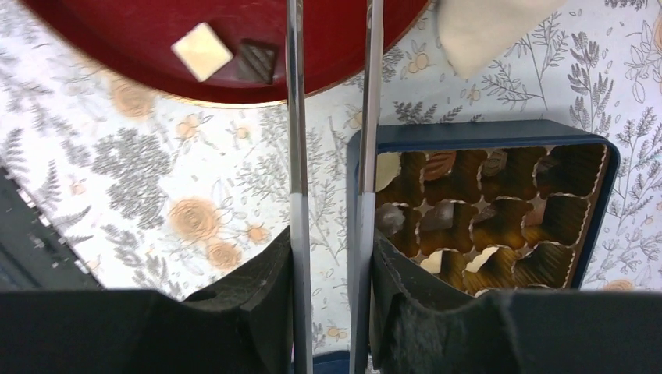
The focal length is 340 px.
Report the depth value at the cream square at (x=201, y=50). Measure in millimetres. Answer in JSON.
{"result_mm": 216}
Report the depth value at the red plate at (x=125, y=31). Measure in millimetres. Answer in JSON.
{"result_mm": 223}
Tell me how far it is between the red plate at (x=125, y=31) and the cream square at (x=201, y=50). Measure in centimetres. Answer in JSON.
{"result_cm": 5.6}
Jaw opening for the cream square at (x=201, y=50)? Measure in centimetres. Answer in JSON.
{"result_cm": 2.8}
